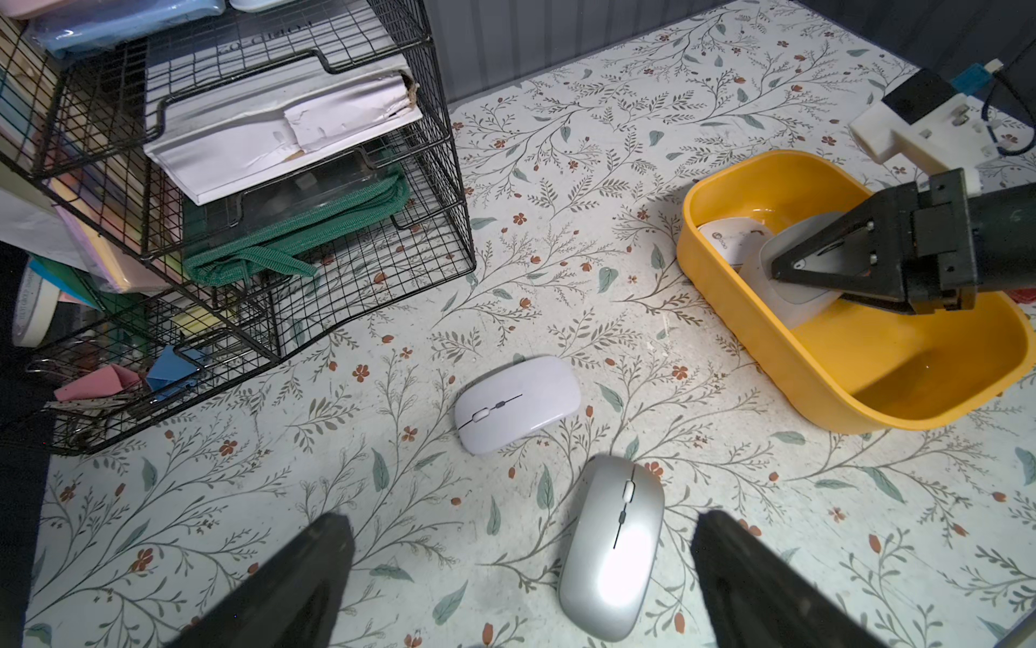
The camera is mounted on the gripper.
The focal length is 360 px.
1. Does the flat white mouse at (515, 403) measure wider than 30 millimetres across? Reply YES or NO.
YES
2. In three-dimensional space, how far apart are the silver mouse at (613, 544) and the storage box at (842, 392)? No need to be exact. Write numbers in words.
one hundred eighty-four millimetres
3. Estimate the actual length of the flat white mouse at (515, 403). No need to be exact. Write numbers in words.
one hundred eleven millimetres
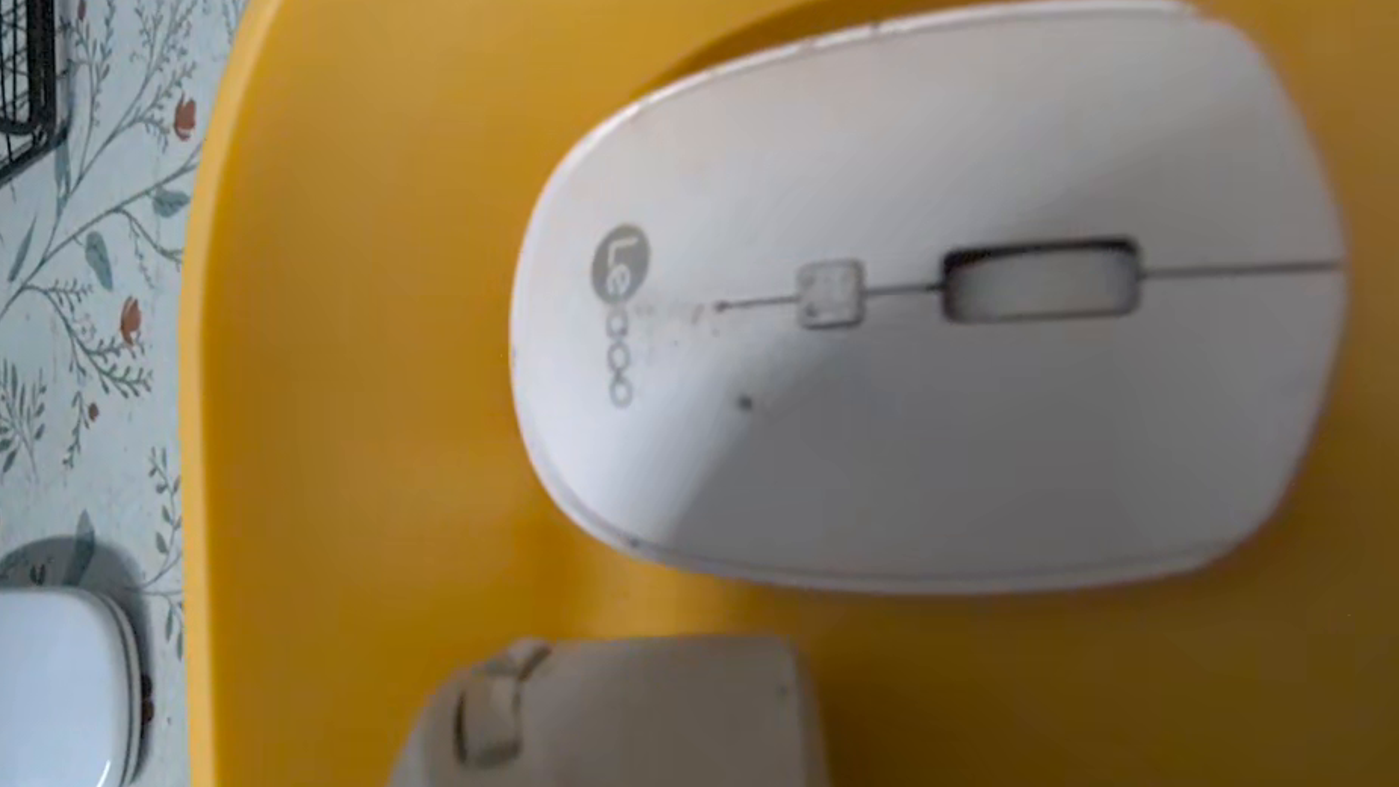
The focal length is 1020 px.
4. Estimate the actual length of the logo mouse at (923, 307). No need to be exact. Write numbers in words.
eighty-seven millimetres
